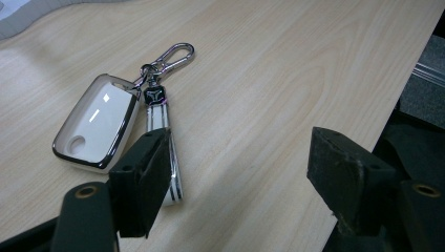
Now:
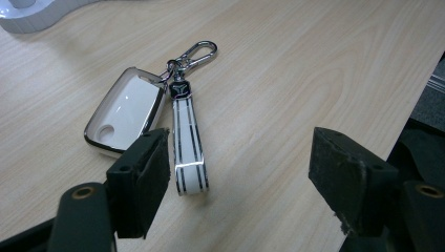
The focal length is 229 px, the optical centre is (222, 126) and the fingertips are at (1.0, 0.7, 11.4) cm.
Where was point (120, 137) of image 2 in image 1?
[92, 148]
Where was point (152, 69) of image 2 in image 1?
[126, 75]
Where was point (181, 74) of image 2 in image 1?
[156, 79]
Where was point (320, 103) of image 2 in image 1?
[301, 103]
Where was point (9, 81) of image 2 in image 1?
out of view
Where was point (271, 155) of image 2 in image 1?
[249, 161]
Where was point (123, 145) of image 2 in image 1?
[95, 157]
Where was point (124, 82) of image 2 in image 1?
[96, 90]
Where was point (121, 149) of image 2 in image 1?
[91, 162]
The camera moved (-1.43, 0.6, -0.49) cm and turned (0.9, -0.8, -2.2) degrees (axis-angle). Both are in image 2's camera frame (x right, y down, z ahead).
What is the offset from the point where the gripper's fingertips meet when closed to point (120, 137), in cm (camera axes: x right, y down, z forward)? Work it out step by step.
Match in image 1: (92, 148)
Lens distortion: small
Corrected for the turn = (92, 148) rotated by (-0.9, 0.8, 2.2) degrees = (95, 147)
Shift in x = 95 − 120 = -25 px
Pixels from centre = 95 − 222 = -127 px
Depth = (focal length × move right − pixels from centre × move ahead) ÷ shift = (229 × (-1.43) − (-127) × (-0.49)) ÷ (-25) = (-327.47 − 62.23) ÷ (-25) = -389.7 ÷ (-25) = 15.6 cm
Right of the camera = (x − centre x) × depth ÷ focal length = (120 − 222) × 15.6 ÷ 229 = -6.9 cm
Down from the camera = (y − centre y) × depth ÷ focal length = (137 − 126) × 15.6 ÷ 229 = 0.7 cm
Offset = (right, down, depth) − fingertips = (-6.9, 0.7, 15.6) − (1.0, 0.7, 11.4) = (-7.9, 0.0, 4.2) cm
Between the fingers? no
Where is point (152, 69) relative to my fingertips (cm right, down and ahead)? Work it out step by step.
Match in image 1: (126, 75)
Lens distortion: small
Corrected for the turn = (126, 75) rotated by (-0.9, 0.8, 2.2) degrees = (132, 75)
Shift in x = 132 − 152 = -20 px
Pixels from centre = 132 − 222 = -90 px
Depth = (focal length × move right − pixels from centre × move ahead) ÷ shift = (229 × (-1.43) − (-90) × (-0.49)) ÷ (-20) = (-327.47 − 44.1) ÷ (-20) = -371.57 ÷ (-20) = 18.6 cm
Right of the camera = (x − centre x) × depth ÷ focal length = (152 − 222) × 18.6 ÷ 229 = -5.7 cm
Down from the camera = (y − centre y) × depth ÷ focal length = (69 − 126) × 18.6 ÷ 229 = -4.6 cm
Offset = (right, down, depth) − fingertips = (-5.7, -4.6, 18.6) − (1.0, 0.7, 11.4) = (-6.7, -5.3, 7.2) cm
Between the fingers? no
